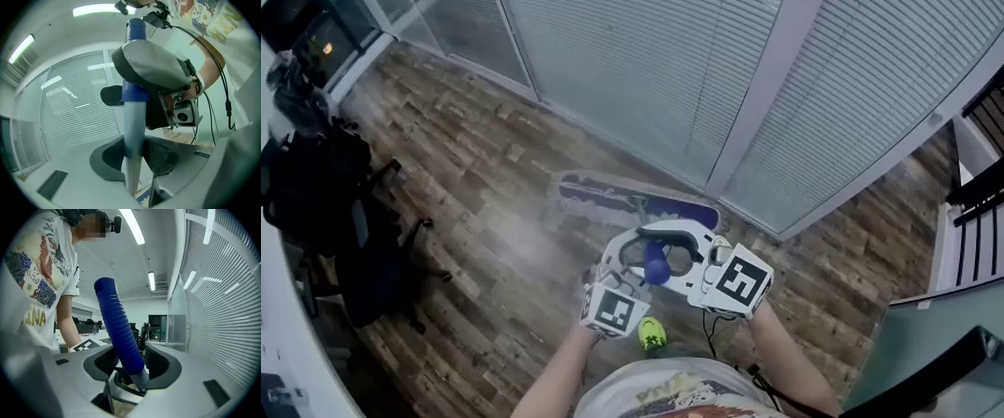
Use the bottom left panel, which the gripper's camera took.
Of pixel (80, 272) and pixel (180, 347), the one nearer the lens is pixel (180, 347).
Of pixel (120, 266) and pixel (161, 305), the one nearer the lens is pixel (120, 266).
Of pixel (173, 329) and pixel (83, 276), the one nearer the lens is pixel (173, 329).
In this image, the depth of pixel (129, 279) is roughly 3.25m.
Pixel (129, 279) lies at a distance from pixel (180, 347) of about 3.72m.
